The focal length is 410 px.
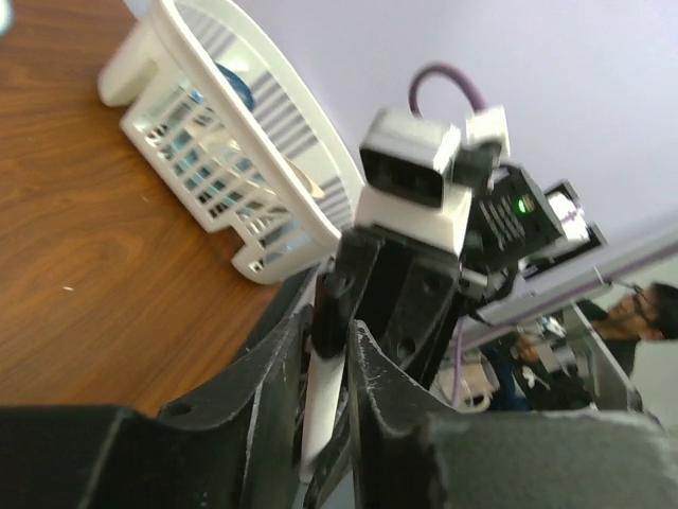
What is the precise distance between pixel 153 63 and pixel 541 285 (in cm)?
70.7

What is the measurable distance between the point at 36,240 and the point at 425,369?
0.34 metres

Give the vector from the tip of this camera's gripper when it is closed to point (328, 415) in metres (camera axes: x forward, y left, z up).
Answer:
(0.021, -0.001, -0.040)

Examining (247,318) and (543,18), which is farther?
(543,18)

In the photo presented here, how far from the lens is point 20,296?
1.039 feet

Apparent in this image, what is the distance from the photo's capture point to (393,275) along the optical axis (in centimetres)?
20.9

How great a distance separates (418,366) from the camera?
21.1cm

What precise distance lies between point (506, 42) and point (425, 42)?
12.6 centimetres

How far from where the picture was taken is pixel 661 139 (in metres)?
0.64

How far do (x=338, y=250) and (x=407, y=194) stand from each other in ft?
0.15

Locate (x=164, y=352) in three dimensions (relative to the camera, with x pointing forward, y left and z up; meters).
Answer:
(0.403, 0.178, -0.093)

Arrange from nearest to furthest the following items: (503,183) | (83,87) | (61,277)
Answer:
(503,183) → (61,277) → (83,87)

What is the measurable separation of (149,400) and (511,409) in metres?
1.23

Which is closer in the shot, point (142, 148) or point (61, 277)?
point (61, 277)

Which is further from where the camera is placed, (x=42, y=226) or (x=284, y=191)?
(x=284, y=191)

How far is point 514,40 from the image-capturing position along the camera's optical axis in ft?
2.08

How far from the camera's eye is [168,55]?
436 millimetres

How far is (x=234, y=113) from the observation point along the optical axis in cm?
44.4

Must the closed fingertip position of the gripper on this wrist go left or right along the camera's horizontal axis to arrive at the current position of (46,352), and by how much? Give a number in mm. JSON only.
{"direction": "left", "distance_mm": 221}

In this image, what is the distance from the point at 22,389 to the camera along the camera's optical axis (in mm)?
288

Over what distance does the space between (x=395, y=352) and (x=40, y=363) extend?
27.7 centimetres

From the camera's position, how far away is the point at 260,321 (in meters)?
0.56

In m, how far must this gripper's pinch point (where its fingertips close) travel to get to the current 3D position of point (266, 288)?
0.47

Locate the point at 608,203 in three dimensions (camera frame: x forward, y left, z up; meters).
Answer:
(0.692, -0.445, 0.093)

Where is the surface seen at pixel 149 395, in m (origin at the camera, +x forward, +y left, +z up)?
(0.368, 0.176, -0.123)

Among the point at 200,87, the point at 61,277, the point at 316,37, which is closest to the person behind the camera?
the point at 61,277

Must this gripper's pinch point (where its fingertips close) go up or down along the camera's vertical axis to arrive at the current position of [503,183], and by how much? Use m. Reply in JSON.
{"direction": "up", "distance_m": 0.071}
